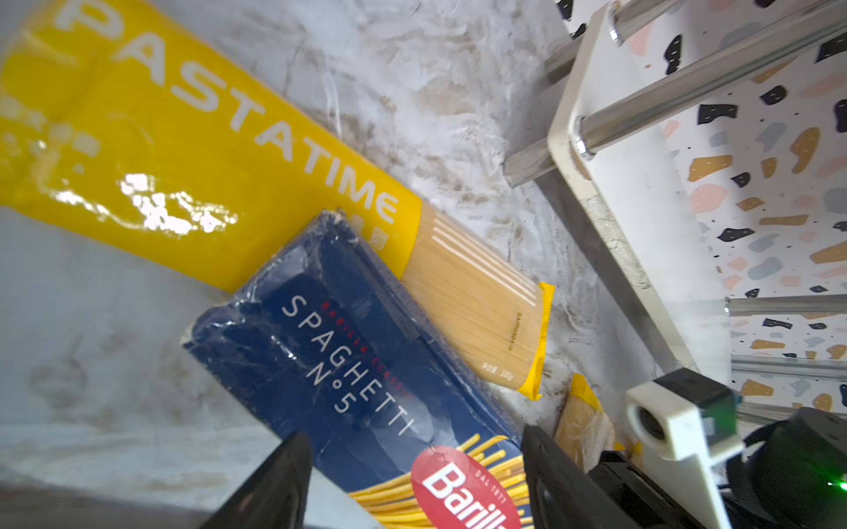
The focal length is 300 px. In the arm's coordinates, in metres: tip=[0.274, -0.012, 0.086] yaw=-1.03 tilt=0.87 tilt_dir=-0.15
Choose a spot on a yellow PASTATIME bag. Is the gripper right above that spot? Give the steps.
Yellow PASTATIME bag: at (157, 155)
Where the gripper would land: (375, 429)
Error right in the picture ≈ -0.075 m
Error up in the picture ≈ 0.091 m
Picture right, in the arm's axes = (cos(yaw), sin(yaw)) = (cos(-1.03), sin(-1.03)) = (0.515, -0.857)
Picture up, in the arm's axes = (-sin(yaw), cos(yaw)) = (0.857, 0.515)
Move = error right × picture right + error up × picture up = -0.075 × (0.515, -0.857) + 0.091 × (0.857, 0.515) = (0.039, 0.111) m
New position = tip + move = (0.274, -0.012) + (0.039, 0.111) = (0.313, 0.099) m
Length of the move = √(0.039² + 0.111²) = 0.118 m
Lined up (within 0.02 m)? 0.118 ≥ 0.02, so no
